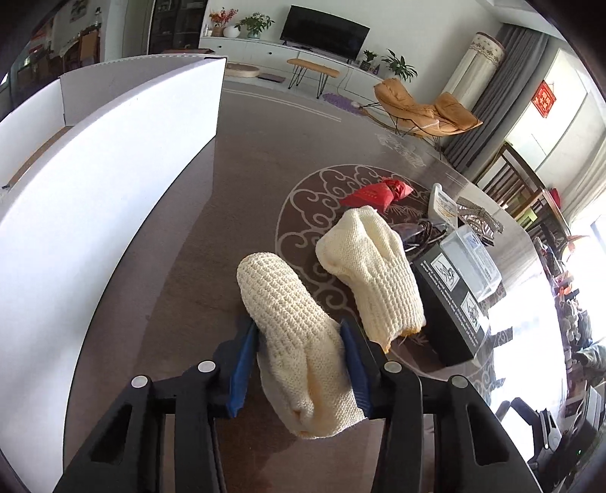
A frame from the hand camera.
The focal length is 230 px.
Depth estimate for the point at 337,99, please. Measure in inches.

73.6 in

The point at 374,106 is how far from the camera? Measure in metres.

1.674 m

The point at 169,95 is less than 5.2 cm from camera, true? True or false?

False

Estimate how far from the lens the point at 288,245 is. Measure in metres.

0.182 m

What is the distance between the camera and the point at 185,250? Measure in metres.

0.155 m

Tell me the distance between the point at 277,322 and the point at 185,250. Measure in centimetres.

9.5 cm

